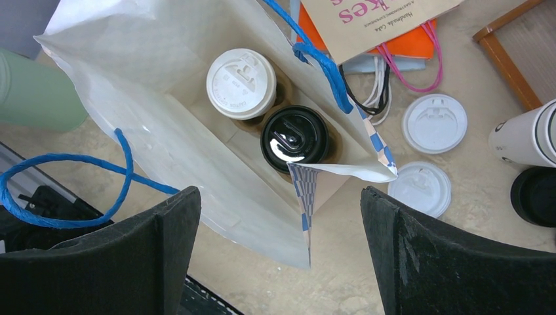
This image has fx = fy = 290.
Prompt: How much distance separates the camera from the spot at (258,21)? No need to be exact.
Response: 288 mm

Prompt: How much distance separates the camera from the spot at (385,132)? No need to be exact.
Response: 454 mm

Prompt: How much distance separates the camera from the spot at (240,289)? No need to be exact.
Response: 471 mm

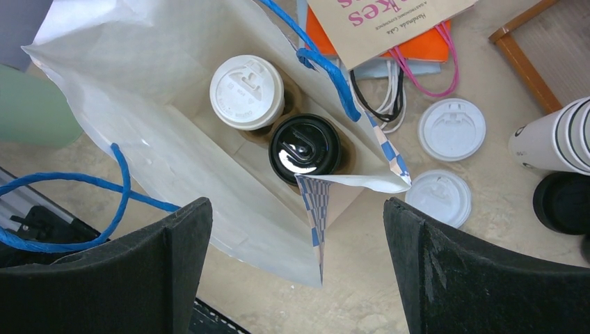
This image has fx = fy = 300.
Prompt: How much distance separates the camera from the spot at (190,218)? No need to be exact.
Response: 118 mm

Prompt: How much distance separates the camera from the spot at (357,227)? No need to be exact.
Response: 459 mm

Prompt: How much distance separates the camera from the spot at (434,244)? No need to be exact.
Response: 93 mm

